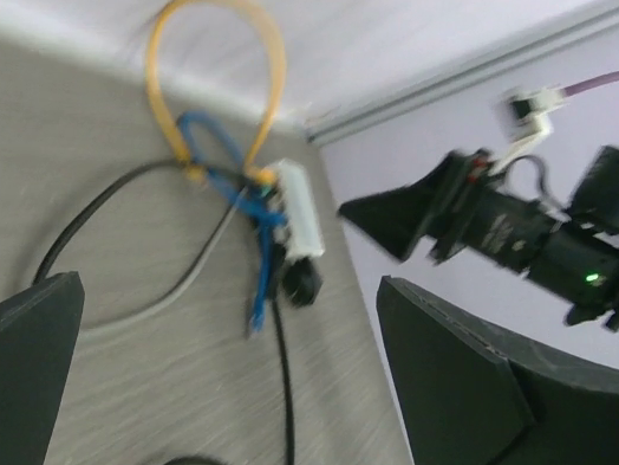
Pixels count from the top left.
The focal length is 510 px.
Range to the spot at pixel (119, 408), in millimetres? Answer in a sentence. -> Measured from the camera, the spot at pixel (119, 408) is 306 mm away.
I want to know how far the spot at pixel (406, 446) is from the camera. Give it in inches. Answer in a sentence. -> The distance between the lens and the spot at pixel (406, 446) is 30.5 in.
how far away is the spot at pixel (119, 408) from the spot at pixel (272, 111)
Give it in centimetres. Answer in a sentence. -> The Euclidean distance from the spot at pixel (272, 111) to the spot at pixel (119, 408) measures 47.0 cm.
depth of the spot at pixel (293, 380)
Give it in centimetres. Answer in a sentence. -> The spot at pixel (293, 380) appears at a camera distance of 52.1 cm.
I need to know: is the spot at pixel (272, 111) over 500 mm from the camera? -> Yep.
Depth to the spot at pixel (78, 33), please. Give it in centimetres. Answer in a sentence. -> The distance between the lens and the spot at pixel (78, 33) is 36.5 cm.
